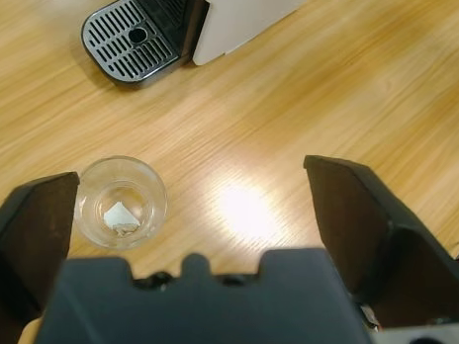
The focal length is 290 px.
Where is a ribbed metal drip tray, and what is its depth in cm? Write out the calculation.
Position in the image: (126, 43)
Edge pixels: (100, 10), (150, 75)
Span in the image = √((150 − 100)² + (75 − 10)²) = 82 px
Physical span ≈ 8.2 cm
Depth = focal length × physical span ÷ span in the image = 290 × 8.2 ÷ 82 = 29.0 cm
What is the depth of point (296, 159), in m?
0.34
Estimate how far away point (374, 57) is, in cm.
38.7
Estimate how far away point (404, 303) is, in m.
0.08
